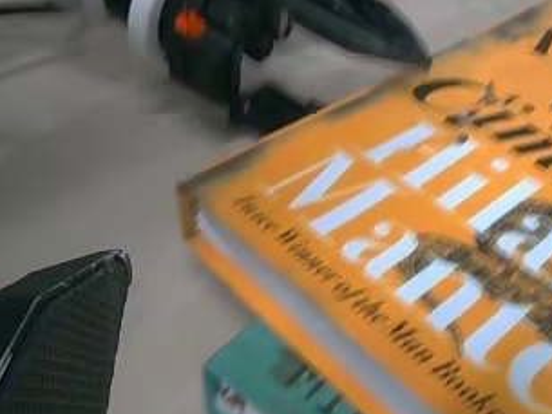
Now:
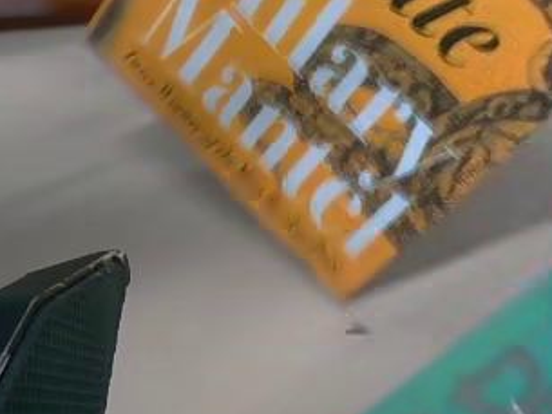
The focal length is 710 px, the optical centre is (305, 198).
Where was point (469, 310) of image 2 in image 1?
hidden
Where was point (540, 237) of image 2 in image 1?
hidden
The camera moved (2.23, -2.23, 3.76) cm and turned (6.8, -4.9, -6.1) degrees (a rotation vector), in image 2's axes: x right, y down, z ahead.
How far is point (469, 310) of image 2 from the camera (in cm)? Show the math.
Same point in image 1: hidden, so can't triangulate
Depth ≈ 31.0 cm
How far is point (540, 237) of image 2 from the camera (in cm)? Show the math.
Same point in image 1: hidden, so can't triangulate
Depth ≈ 35.2 cm
